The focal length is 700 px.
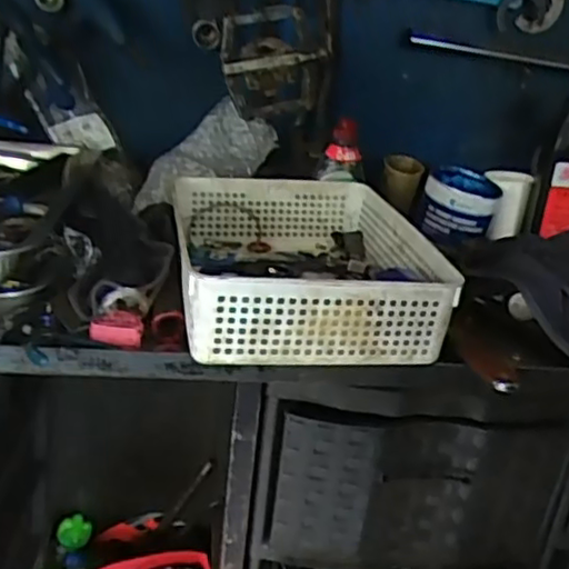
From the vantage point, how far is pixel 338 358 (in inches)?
24.43

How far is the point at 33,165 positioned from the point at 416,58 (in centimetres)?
52.9

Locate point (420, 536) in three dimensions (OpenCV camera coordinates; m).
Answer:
(0.146, 0.270, 0.753)

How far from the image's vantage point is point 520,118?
103.1 cm

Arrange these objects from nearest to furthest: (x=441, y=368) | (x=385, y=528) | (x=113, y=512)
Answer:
1. (x=441, y=368)
2. (x=385, y=528)
3. (x=113, y=512)

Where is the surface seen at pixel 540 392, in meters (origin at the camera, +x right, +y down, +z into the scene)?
(0.250, 0.106, 0.678)

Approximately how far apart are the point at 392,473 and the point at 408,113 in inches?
21.56

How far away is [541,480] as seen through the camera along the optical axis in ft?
2.439

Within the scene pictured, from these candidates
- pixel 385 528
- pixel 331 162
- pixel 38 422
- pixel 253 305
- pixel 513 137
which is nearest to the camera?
pixel 253 305

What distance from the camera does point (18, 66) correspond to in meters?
0.898

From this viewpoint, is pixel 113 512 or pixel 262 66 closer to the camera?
pixel 262 66

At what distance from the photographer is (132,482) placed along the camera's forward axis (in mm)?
1305

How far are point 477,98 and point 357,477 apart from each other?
590mm

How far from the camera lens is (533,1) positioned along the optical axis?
2.998ft

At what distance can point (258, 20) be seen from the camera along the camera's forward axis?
2.210 feet

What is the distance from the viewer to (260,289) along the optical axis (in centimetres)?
57.4

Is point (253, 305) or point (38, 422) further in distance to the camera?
point (38, 422)

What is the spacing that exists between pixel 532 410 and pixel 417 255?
0.193 meters

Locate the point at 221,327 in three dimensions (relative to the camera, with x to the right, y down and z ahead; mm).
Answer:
(-52, 35, 588)

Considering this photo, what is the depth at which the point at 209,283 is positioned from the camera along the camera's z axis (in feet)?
1.857

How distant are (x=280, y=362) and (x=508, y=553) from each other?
1.259 ft

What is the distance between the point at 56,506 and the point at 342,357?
0.825m

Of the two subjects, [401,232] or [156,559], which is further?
[156,559]
